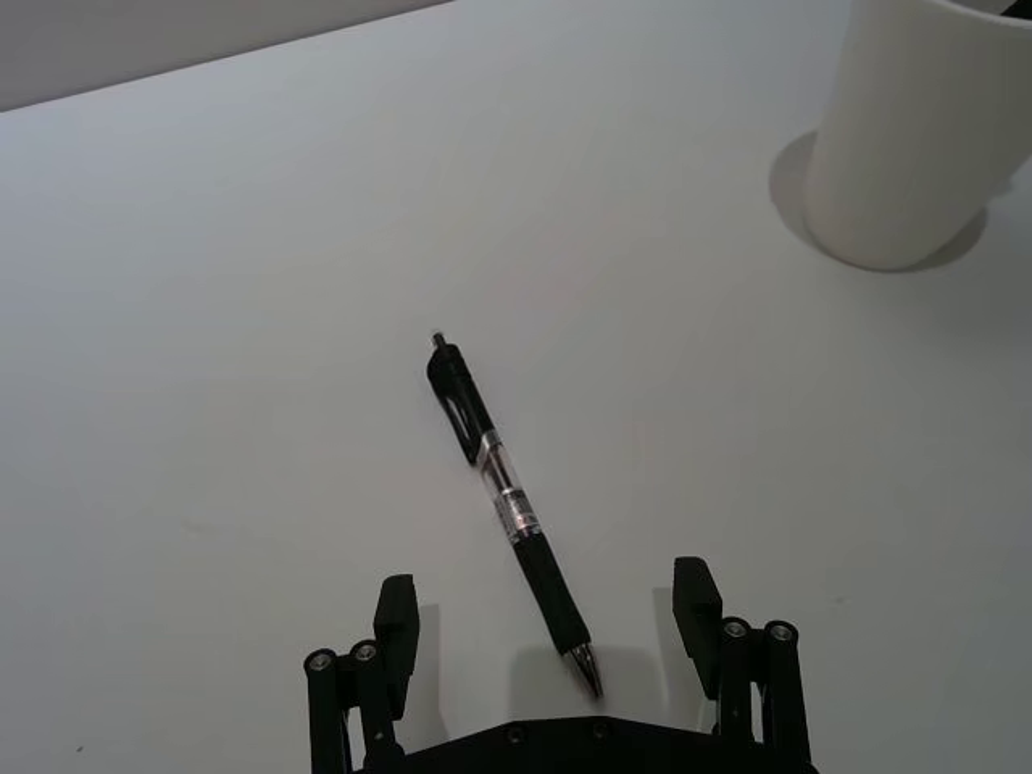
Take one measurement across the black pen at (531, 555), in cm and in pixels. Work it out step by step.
Real span ≈ 14.2 cm
Edges: (432, 338), (596, 697)
Apparent span = √((596 - 432)² + (697 - 338)²) = 395 px
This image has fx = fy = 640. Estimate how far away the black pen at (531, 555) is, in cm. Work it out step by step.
Depth = focal length · real span / apparent span = 640 · 14.2 / 395 = 23.0 cm
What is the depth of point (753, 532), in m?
0.219
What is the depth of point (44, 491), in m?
0.236
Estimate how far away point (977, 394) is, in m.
0.240
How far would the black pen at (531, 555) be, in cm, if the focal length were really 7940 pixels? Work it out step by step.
Depth = focal length · real span / apparent span = 7940 · 14.2 / 395 = 285.4 cm
